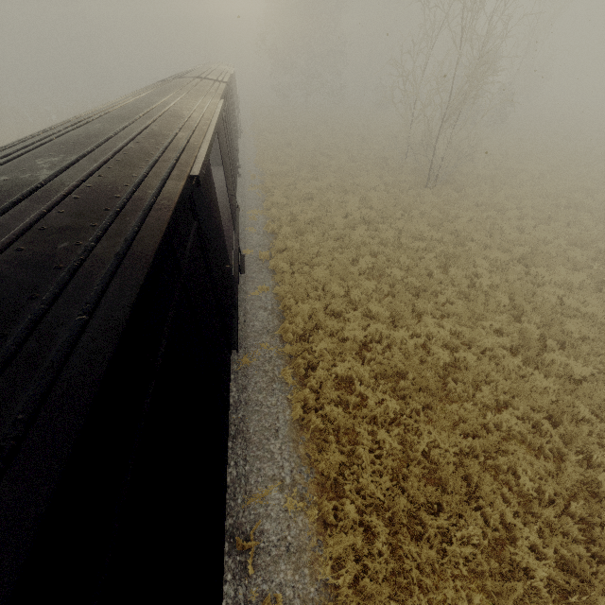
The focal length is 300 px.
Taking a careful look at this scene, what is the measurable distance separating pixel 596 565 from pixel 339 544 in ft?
14.1

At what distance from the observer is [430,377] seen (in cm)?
703

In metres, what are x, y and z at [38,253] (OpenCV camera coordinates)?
(-1.94, -0.36, 2.22)

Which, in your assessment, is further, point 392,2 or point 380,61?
point 380,61

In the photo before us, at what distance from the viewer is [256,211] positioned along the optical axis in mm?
14781

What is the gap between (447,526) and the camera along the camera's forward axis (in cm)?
525

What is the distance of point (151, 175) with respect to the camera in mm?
3770

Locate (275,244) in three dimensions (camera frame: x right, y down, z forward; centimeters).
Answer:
(-109, -236, 1228)

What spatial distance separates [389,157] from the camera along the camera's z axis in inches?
857

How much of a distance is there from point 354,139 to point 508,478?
85.7 ft

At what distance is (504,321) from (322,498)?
23.9 ft

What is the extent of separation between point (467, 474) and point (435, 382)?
1926 mm

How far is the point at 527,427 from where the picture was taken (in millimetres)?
6770

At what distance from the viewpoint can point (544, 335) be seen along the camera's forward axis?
8867 mm

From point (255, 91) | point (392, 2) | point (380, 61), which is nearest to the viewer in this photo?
point (392, 2)

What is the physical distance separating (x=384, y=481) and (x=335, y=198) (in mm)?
14187

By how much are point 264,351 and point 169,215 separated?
5558mm

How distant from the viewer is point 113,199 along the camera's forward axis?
3.08m

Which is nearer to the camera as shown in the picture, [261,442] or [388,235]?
[261,442]

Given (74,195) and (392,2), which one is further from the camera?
(392,2)

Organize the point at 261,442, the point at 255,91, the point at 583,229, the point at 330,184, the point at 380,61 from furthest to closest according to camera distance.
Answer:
1. the point at 255,91
2. the point at 380,61
3. the point at 330,184
4. the point at 583,229
5. the point at 261,442

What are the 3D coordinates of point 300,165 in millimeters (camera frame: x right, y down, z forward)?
(-166, -9567, 21188)
